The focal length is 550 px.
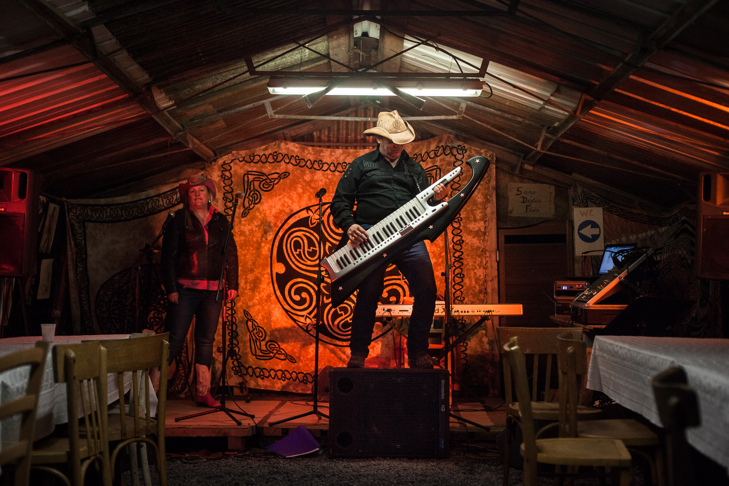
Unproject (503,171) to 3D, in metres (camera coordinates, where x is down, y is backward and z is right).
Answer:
(-0.80, -6.07, 1.55)

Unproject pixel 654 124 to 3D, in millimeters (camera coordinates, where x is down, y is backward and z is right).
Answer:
(-845, -3902, 2074)

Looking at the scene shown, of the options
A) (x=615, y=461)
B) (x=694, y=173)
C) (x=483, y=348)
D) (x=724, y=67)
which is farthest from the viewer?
(x=483, y=348)

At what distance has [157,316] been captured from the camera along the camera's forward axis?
5.88 metres

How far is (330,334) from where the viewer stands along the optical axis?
5758 mm

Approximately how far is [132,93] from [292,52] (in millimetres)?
1353

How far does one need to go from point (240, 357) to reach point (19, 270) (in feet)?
8.10

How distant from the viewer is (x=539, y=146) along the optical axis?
5145mm

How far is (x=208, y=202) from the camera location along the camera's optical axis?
5203 millimetres

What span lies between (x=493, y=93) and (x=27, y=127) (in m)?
3.64

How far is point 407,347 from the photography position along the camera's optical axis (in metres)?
3.89

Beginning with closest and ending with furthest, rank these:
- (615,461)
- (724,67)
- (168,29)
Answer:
(615,461) < (724,67) < (168,29)

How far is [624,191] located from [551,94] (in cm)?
205

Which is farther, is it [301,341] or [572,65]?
[301,341]

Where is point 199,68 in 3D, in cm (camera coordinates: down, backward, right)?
(-130, -406, -123)

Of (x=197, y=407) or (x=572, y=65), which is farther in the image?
(x=197, y=407)

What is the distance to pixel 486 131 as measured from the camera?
5730 millimetres

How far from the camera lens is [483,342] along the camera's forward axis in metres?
5.64

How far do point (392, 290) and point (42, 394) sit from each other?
3.95 metres

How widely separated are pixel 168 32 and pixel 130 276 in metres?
3.18

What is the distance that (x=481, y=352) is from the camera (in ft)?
18.5

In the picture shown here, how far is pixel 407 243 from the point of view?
371 cm
